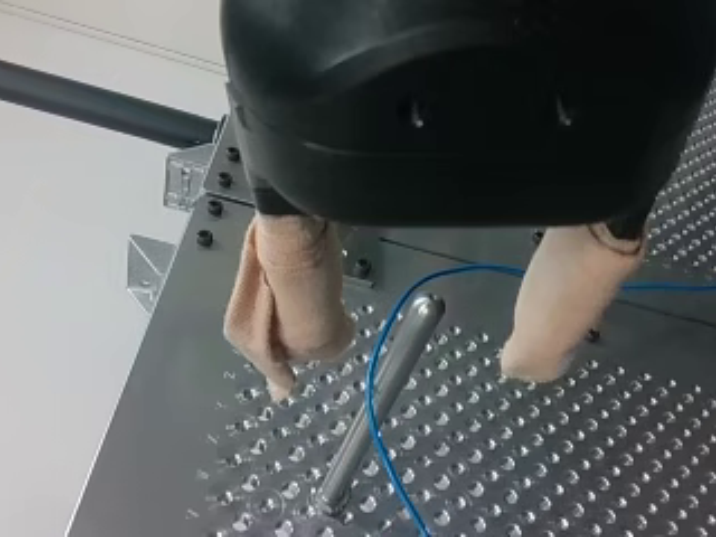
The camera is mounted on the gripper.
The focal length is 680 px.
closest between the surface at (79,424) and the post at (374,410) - The post at (374,410)
